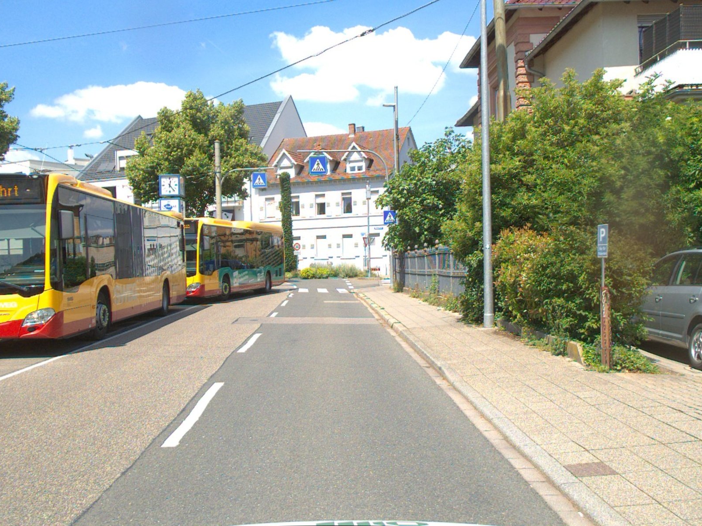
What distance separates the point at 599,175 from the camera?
43.5ft

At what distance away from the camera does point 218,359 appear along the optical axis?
11160mm

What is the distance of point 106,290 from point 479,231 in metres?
7.70

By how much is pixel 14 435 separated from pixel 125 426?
3.19ft

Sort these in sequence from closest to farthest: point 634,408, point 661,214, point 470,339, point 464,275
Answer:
point 634,408, point 470,339, point 661,214, point 464,275

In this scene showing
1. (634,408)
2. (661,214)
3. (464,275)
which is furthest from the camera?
(464,275)

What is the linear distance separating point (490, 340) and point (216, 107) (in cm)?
3568

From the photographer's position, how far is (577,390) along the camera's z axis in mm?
7800

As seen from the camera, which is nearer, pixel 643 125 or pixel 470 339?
pixel 470 339

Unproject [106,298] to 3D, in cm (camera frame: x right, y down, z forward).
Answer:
(-502, 70, 1441)

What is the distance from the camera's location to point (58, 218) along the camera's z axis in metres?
11.6

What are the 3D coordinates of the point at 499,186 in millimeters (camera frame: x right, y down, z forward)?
(2971, -1462, 14232)

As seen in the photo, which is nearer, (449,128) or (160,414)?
(160,414)

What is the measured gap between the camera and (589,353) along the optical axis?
9384mm

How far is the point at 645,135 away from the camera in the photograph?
43.9 ft

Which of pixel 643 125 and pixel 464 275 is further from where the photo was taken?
pixel 464 275

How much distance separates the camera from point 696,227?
43.8 feet

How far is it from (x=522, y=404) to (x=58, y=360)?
7406 millimetres

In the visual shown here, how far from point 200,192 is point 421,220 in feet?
70.1

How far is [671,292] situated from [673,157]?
11.9ft

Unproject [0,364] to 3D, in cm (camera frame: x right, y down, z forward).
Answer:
(-549, 152, 1099)

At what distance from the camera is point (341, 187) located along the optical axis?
6367 centimetres

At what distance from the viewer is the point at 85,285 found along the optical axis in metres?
12.9
